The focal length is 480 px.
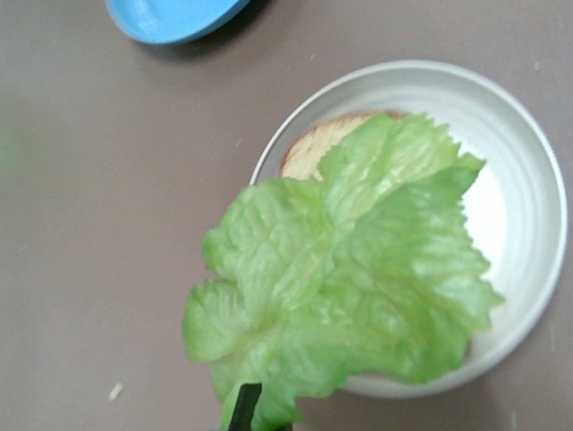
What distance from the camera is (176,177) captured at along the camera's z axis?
1.318 feet

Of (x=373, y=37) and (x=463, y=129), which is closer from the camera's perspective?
(x=463, y=129)

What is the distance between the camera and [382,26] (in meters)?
0.34

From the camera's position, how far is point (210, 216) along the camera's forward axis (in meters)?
0.38

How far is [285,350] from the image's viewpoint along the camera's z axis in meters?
0.15

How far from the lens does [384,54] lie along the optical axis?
1.081 ft

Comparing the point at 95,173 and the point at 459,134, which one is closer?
the point at 459,134

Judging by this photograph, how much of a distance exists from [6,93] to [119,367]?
1.151 feet

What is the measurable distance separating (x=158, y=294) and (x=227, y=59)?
7.89 inches

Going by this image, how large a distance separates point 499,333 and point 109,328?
31.2 cm

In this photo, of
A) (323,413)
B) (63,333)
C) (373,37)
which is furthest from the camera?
(63,333)

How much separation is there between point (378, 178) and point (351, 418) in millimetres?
203

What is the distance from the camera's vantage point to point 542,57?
281 millimetres

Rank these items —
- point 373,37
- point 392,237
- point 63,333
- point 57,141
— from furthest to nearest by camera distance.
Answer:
point 57,141 > point 63,333 > point 373,37 > point 392,237

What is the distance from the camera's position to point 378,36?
334 mm

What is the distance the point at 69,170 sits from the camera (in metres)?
0.47

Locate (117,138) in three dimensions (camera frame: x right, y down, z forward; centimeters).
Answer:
(-15.6, -7.1, 44.5)

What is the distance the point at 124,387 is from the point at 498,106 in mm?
347

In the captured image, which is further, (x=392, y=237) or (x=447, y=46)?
(x=447, y=46)

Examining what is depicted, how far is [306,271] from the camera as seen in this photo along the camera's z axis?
0.505ft

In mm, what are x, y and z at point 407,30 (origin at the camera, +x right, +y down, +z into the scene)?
(82, -125, 325)

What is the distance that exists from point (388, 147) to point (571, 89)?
18.7 cm

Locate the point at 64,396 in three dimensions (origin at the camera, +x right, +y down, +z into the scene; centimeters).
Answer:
(-19.9, 16.1, 41.9)
